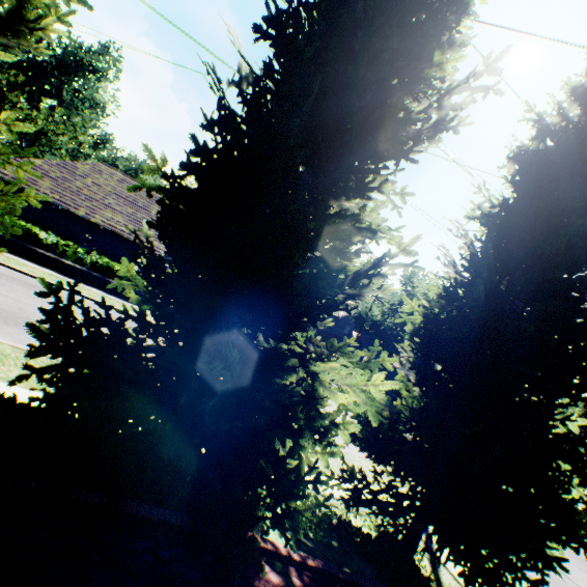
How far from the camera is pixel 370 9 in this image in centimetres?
371

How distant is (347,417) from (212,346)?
1502 centimetres

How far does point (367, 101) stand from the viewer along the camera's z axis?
430cm

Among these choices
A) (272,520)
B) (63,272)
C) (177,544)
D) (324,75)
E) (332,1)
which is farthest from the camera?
(63,272)

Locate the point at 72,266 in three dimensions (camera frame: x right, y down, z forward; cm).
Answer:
(-1267, -157, 1894)

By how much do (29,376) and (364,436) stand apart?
5954 mm

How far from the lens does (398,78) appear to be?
14.4 feet

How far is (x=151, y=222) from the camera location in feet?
14.8

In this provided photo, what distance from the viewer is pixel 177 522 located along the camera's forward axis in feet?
12.3

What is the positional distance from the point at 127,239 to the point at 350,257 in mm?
21025

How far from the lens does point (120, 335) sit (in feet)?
14.3

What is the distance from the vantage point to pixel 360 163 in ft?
13.9

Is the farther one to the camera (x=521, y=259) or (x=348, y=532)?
(x=521, y=259)

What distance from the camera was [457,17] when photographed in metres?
4.90

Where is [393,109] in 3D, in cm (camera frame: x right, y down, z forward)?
(135, -248, 449)

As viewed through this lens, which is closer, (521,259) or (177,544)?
(177,544)

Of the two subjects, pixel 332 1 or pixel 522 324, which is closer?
pixel 332 1

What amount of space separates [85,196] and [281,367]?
23.7 meters

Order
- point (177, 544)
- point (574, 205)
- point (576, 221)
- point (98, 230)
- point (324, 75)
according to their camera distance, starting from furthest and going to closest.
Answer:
point (98, 230) → point (576, 221) → point (574, 205) → point (324, 75) → point (177, 544)

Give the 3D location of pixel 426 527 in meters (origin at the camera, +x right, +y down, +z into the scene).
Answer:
(2.53, 4.44, 6.29)

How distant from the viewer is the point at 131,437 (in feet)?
10.6

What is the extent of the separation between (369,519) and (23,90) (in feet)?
284

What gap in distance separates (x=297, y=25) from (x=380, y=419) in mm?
6743
